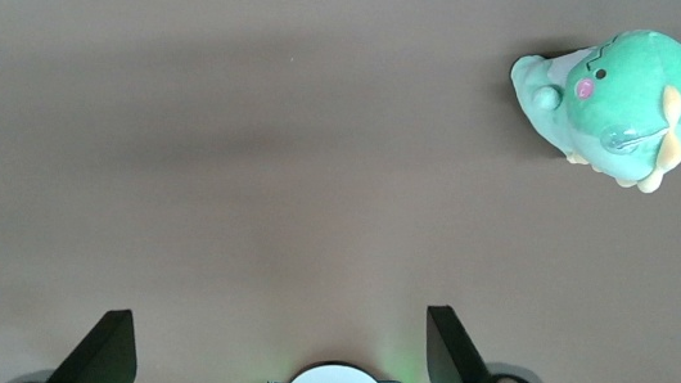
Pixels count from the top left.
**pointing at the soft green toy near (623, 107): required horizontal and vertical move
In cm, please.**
right by 25.6 cm, up by 5.6 cm

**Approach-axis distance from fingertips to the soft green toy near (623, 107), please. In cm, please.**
22.9 cm

